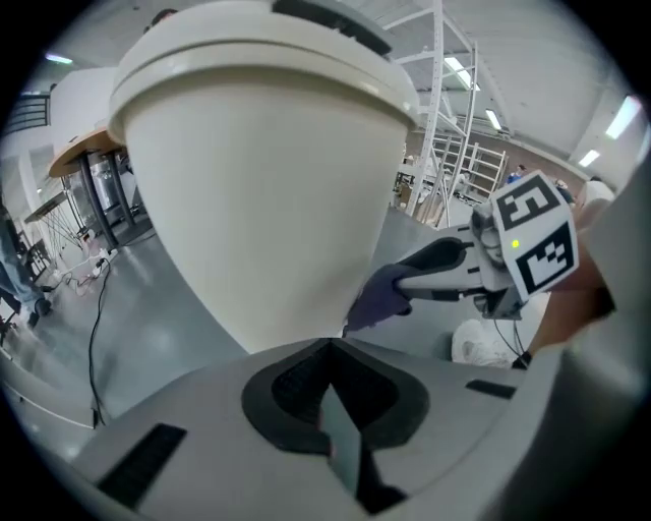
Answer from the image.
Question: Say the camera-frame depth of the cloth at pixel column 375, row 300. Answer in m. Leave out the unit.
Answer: 0.173

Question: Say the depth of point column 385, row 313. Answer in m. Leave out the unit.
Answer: 0.168

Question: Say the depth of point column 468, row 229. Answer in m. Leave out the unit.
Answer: 0.147

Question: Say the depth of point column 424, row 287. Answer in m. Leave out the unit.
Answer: 0.149

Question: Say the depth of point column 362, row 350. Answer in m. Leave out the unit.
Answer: 0.089

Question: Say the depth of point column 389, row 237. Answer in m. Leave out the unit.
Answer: 0.724

